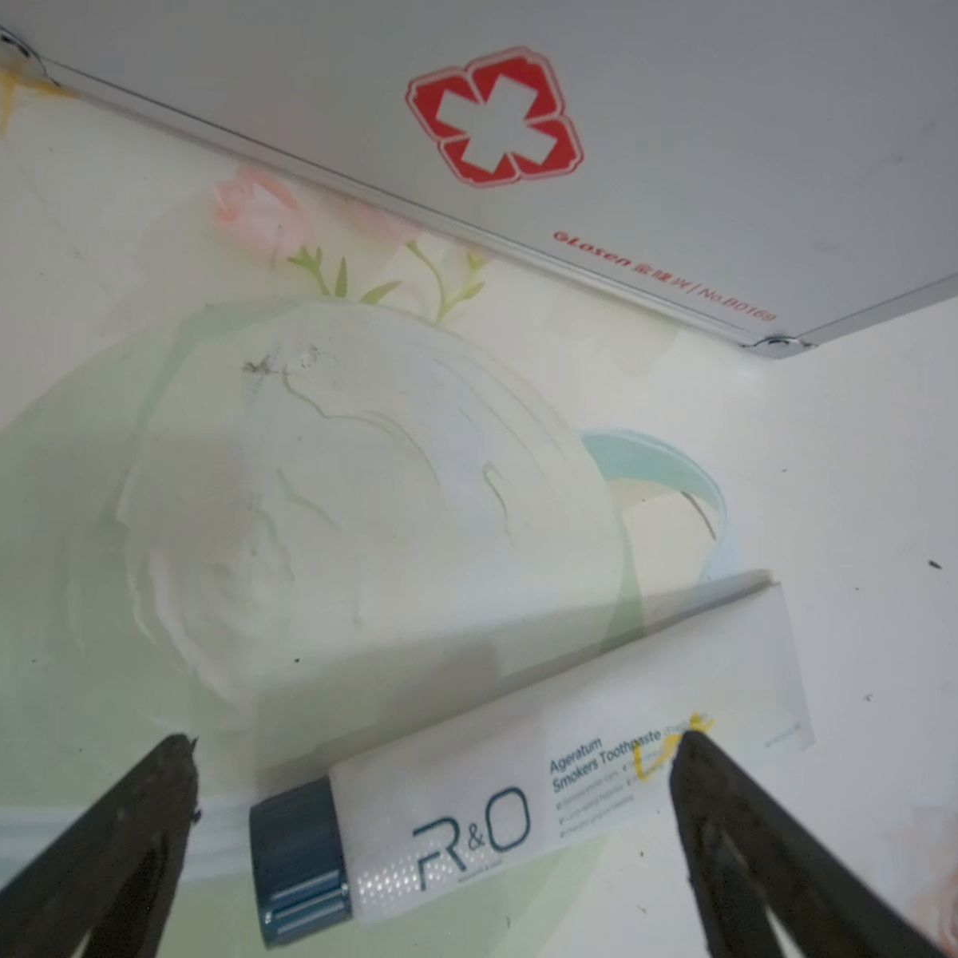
Q: How far must I push the gripper forward so the fingertips line up with the silver first-aid case near x=768, y=124 in centimeters? Reply in plain English.
A: 5.6cm more.
Q: How far do the arm's fingertips sit from the tube near x=528, y=788 in centimeters? Reply in plain English.
A: The fingertips are 5.3cm from the tube near x=528, y=788.
Q: how to center the jaws on the silver first-aid case near x=768, y=124? left or right, up or down, how much
(Unit: centimeters) Reply in plain English.
A: Adjust 6.1cm to the right and 9.7cm up.
